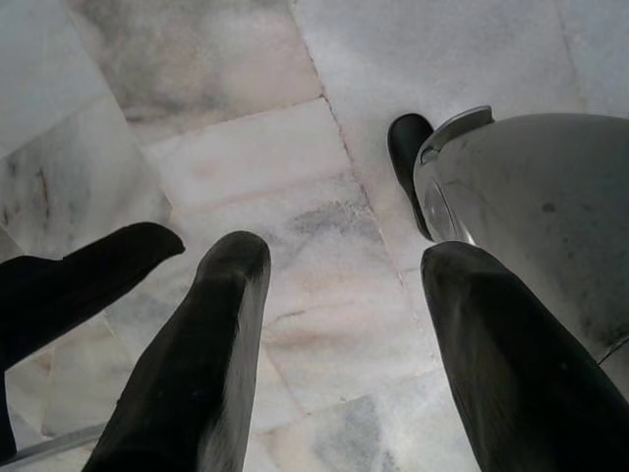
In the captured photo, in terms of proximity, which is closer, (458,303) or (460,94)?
(458,303)

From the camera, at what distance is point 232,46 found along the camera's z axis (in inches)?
22.46

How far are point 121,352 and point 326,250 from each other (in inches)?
17.67

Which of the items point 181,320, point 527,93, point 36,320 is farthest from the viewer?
point 527,93

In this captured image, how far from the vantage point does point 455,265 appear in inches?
3.46

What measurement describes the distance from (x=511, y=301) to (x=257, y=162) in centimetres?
56.9

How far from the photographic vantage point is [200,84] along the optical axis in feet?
1.94

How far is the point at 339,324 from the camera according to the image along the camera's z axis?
68.4 centimetres

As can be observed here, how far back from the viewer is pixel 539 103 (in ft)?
1.83

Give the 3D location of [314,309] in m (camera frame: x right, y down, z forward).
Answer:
(-0.008, 0.123, 0.679)

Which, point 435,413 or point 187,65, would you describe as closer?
point 187,65

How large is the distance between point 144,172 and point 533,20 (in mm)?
601

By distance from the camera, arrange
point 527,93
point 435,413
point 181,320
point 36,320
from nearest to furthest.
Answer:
point 181,320
point 36,320
point 527,93
point 435,413

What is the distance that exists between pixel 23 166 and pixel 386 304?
66.2 cm

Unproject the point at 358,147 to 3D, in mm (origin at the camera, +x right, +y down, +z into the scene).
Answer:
(58, -132, 594)

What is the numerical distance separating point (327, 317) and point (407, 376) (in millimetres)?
180

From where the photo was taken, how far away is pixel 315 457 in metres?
0.76

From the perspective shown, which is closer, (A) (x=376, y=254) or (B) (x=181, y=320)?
(B) (x=181, y=320)

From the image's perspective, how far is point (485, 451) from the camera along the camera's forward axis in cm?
7.2

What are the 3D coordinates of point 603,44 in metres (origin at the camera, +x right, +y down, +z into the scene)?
(0.370, -0.249, 0.520)

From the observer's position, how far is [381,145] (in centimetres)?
59.1

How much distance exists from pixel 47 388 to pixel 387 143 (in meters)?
0.83

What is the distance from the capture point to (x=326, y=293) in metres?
0.67
